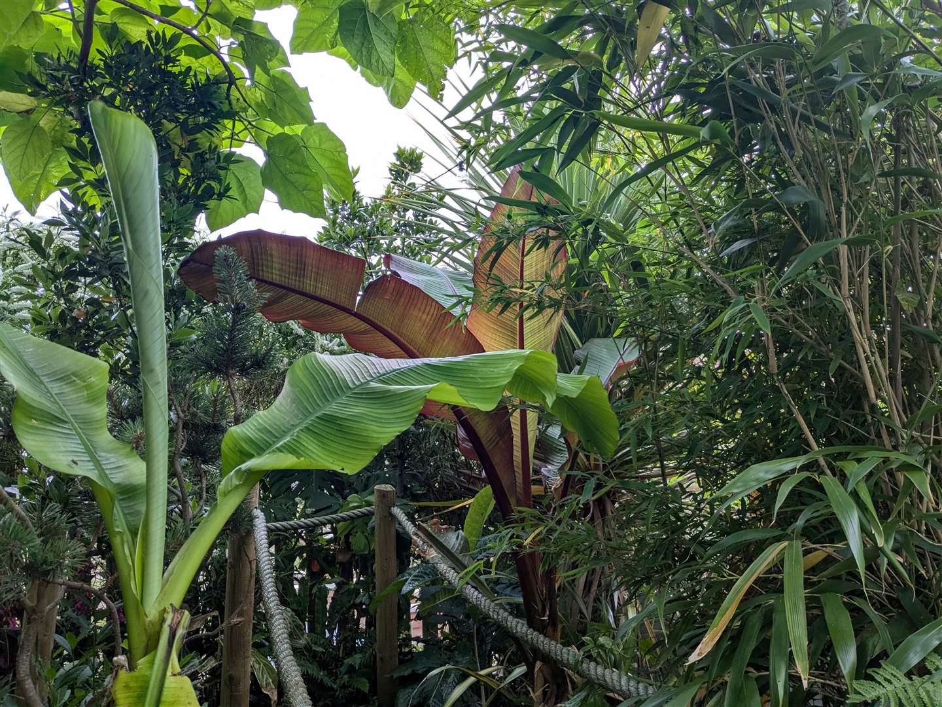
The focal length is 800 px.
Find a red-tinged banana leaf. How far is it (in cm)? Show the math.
Position in the image: (361, 321)
Edge pixels: (237, 234), (511, 429)
Apparent size = sqrt((511 - 237)^2 + (429 - 234)^2) = 336 px
Real size ≈ 115.3 cm
Distance from the camera = focal length * real size / apparent size = 800 * 115.3 / 336 = 274.5 cm
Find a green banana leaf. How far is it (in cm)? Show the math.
Position in the image: (149, 301)
Edge pixels: (122, 112), (153, 599)
Apparent size = sqrt((153 - 122)^2 + (599 - 112)^2) = 488 px
Real size ≈ 109.3 cm
Distance from the camera = focal length * real size / apparent size = 800 * 109.3 / 488 = 179.2 cm
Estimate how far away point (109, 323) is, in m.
2.116
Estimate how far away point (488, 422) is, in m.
2.825
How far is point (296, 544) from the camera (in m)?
3.787
